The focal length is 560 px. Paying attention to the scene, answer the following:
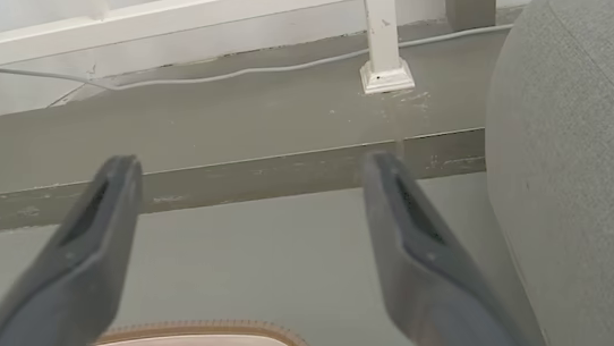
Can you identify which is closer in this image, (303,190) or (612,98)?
(612,98)

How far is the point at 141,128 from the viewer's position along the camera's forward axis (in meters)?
0.85

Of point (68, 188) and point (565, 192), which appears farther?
point (68, 188)

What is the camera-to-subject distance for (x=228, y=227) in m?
0.75

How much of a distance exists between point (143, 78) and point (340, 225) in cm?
49.0

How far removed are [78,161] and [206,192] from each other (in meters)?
0.21

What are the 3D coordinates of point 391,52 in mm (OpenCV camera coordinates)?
(117, -170, 802)

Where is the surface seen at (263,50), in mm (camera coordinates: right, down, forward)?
(-80, -220, 993)

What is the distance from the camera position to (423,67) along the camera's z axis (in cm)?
85.8

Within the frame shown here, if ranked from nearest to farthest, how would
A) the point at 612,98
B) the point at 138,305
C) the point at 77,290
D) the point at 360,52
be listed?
the point at 77,290
the point at 612,98
the point at 138,305
the point at 360,52

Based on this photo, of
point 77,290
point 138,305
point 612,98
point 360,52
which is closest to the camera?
point 77,290

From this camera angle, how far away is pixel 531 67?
0.44 metres

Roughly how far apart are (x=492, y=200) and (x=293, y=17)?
557 millimetres

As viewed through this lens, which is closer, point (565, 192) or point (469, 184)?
point (565, 192)

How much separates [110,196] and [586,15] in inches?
16.03

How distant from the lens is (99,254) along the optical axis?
0.08 m

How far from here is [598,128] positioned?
0.35 m

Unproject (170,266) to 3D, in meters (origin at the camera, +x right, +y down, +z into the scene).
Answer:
(-0.178, 0.122, 0.718)

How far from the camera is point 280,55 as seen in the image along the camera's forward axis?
3.170 ft

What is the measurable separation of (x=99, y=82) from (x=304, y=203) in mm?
502

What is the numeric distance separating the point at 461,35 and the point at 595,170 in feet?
2.01

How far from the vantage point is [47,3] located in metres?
0.98

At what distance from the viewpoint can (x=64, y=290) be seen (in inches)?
2.96
